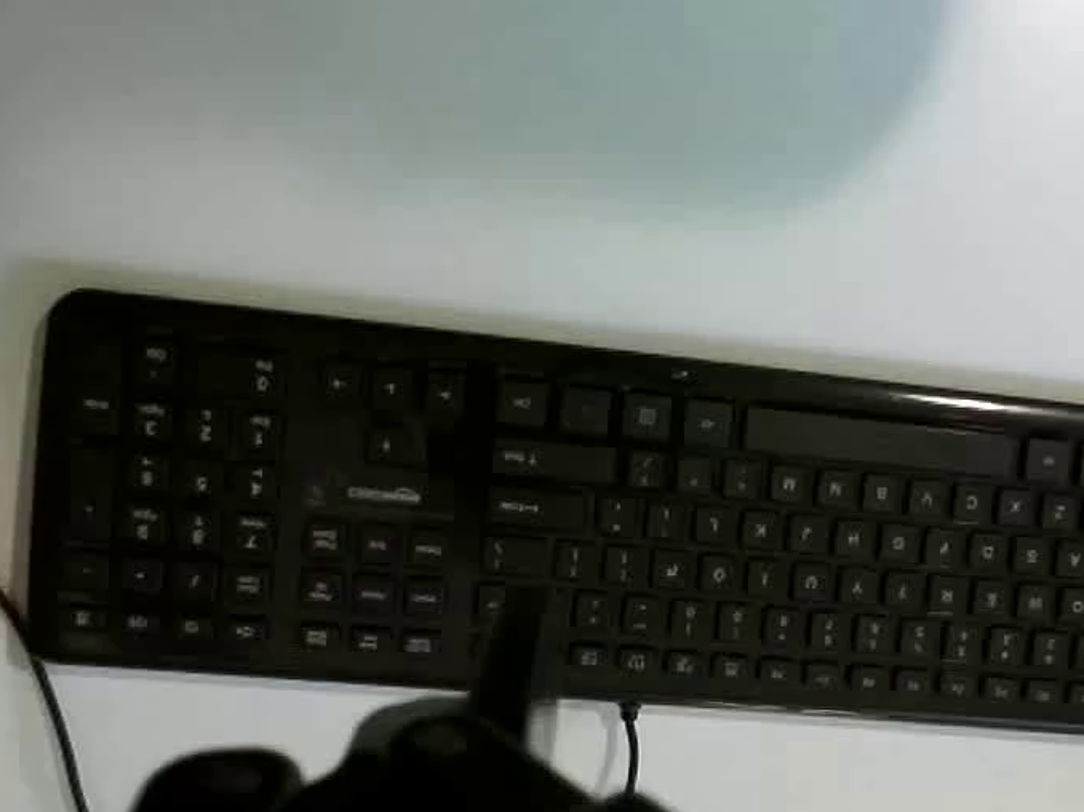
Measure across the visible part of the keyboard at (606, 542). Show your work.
True size ≈ 13.7 cm
Edge pixels: (589, 698), (627, 352)
Size in pixels = √((627 - 589)² + (698 - 352)²) = 348 px
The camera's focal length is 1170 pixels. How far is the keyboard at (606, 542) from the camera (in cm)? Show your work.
Distance from the camera = focal length × true size / size in pixels = 1170 × 13.7 / 348 = 46.1 cm
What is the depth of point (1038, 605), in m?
0.483
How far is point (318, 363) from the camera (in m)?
0.432
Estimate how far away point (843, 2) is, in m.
0.444
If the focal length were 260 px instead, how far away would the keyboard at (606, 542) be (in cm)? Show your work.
Distance from the camera = focal length × true size / size in pixels = 260 × 13.7 / 348 = 10.2 cm
